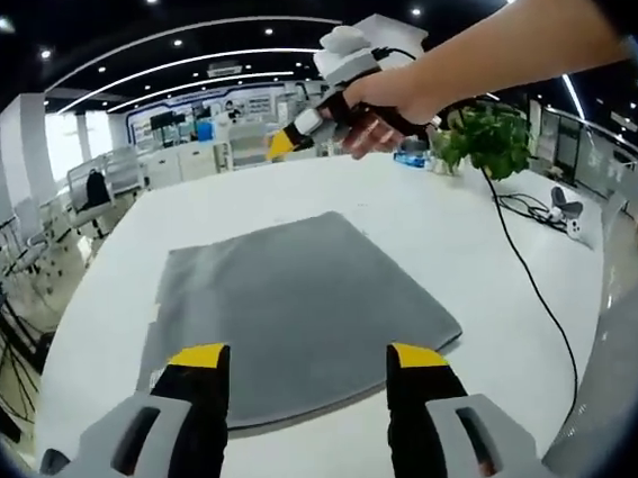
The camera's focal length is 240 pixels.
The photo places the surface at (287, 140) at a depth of 30.9 centimetres.
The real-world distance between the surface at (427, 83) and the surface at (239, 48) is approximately 547.1 centimetres.
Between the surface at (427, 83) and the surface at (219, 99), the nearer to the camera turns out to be the surface at (427, 83).
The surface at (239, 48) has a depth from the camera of 363.4 centimetres.
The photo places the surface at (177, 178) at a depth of 221.0 centimetres.
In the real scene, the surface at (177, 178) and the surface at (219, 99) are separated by 422.7 centimetres, point to point.
